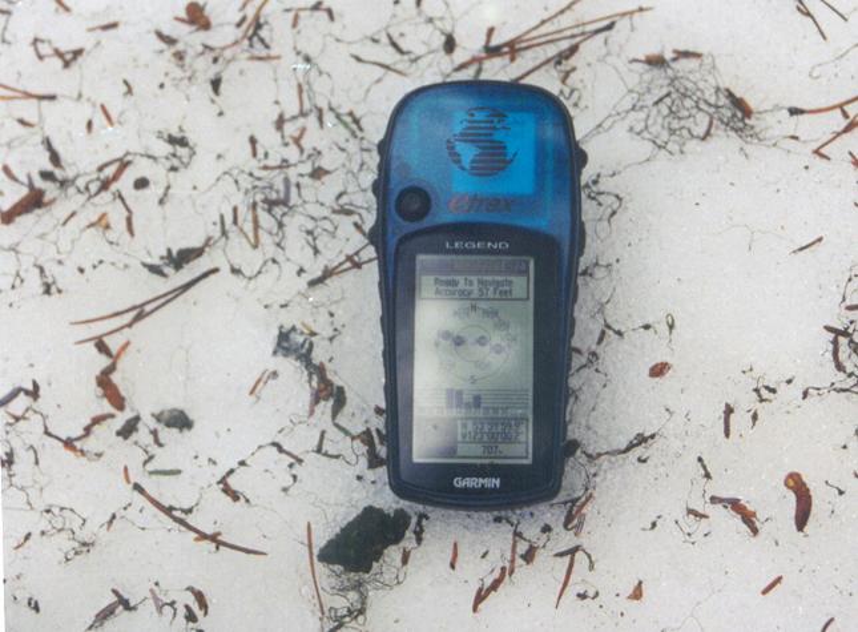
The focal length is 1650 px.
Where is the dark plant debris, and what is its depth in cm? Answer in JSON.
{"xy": [365, 539], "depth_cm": 44.2}
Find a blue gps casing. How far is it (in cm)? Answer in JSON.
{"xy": [480, 209], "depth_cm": 42.9}
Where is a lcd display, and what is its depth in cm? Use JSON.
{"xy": [474, 359], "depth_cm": 43.1}
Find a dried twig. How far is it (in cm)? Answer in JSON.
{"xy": [143, 308], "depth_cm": 45.5}
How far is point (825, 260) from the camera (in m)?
0.452
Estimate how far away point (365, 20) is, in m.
0.458
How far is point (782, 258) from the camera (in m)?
0.452
